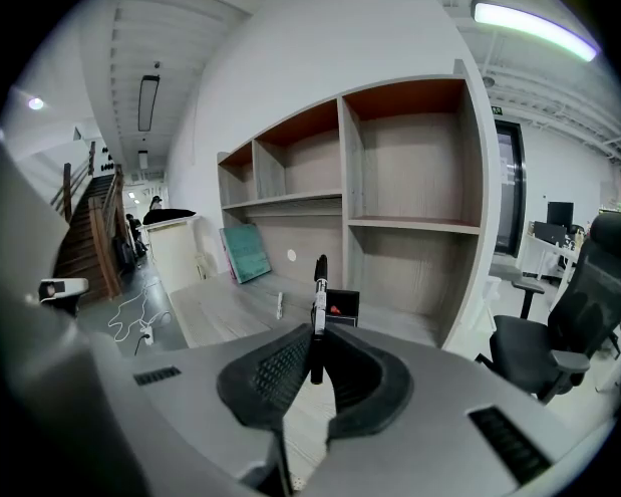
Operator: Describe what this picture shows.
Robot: A gripper holds a slim black and silver object in front of a wooden desk with open shelves, in an office with a staircase on the left and a black office chair on the right.
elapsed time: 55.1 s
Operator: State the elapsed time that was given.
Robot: 55.1 s
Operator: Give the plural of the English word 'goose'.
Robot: Geese
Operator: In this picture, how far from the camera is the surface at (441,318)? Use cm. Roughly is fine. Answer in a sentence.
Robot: The surface at (441,318) is at a depth of 29 centimeters.
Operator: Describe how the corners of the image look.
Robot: The corners are dark and rounded off, as with a wide fisheye lens.
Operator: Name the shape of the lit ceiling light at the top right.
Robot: A long, narrow bar
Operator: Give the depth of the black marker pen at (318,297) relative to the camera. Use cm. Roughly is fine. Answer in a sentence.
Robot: The z-distance from the camera to the black marker pen at (318,297) is 12 centimeters.
